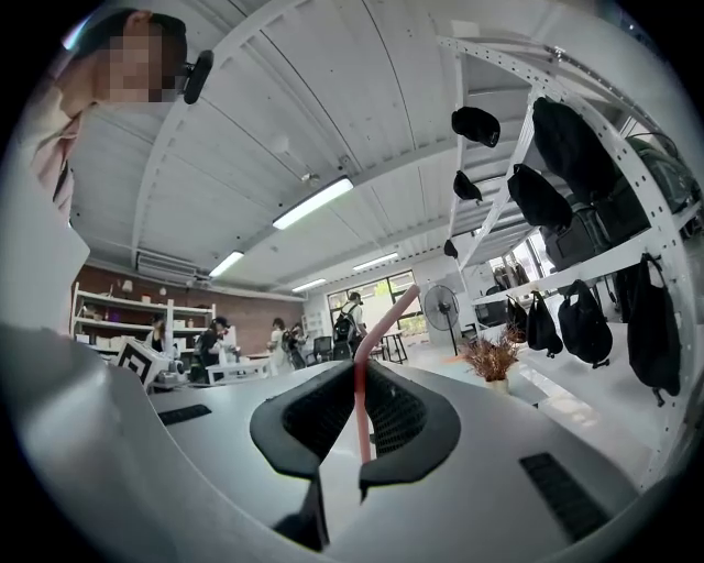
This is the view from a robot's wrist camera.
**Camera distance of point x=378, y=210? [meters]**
2.858 m

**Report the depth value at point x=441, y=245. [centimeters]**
490.2 cm

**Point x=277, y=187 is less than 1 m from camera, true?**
no

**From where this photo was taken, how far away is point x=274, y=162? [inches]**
61.7 in

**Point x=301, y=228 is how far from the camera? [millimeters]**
2901 mm

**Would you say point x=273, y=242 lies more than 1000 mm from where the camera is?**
yes

